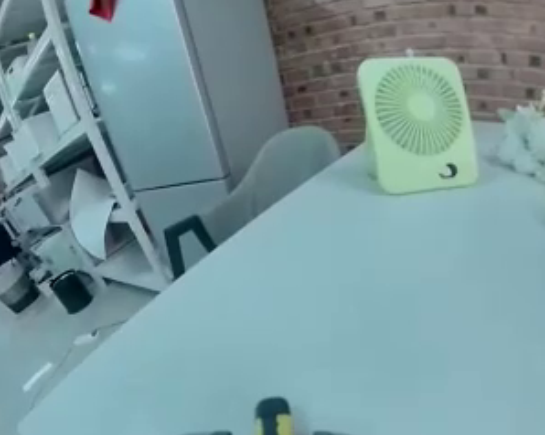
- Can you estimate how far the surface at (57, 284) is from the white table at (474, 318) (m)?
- About 2.248 m.
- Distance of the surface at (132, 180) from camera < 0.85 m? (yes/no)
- No.
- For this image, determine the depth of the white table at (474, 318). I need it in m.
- About 0.133 m.
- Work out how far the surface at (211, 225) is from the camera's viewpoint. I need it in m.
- About 0.817 m.
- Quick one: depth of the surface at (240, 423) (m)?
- About 0.106 m.
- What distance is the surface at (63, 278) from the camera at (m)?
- About 1.671 m.
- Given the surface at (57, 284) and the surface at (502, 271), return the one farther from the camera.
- The surface at (57, 284).
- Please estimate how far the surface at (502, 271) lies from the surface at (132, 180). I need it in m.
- About 1.220 m.
